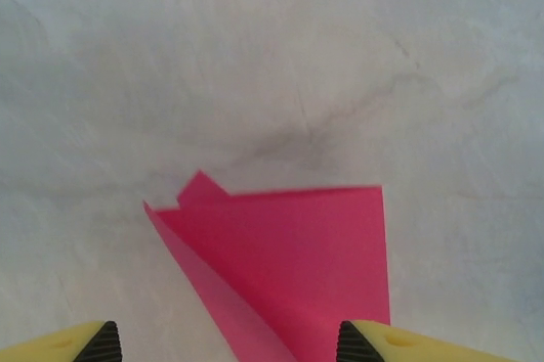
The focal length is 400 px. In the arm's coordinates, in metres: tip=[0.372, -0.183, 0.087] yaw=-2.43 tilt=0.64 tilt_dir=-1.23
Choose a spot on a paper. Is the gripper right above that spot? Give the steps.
Paper: pixel (282, 265)
Going straight down, the gripper lands at: (182, 302)
Gap right in the picture: about 0.042 m
Gap up in the picture: about 0.014 m
Picture right, in the arm's axes = (cos(yaw), sin(yaw)) = (cos(-2.43), sin(-2.43)) = (-0.757, -0.653)
Picture up, in the arm's axes = (-sin(yaw), cos(yaw)) = (0.653, -0.757)
Move = gap right * picture right + gap up * picture up = 0.042 * (-0.757, -0.653) + 0.014 * (0.653, -0.757) = (-0.023, -0.038) m
New position = tip + move = (0.372, -0.183) + (-0.023, -0.038) = (0.349, -0.221) m
Distance to move = sqrt((-0.023)^2 + (-0.038)^2) = 0.044 m
Lined up (within 0.02 m)? 0.044 >= 0.02, so no
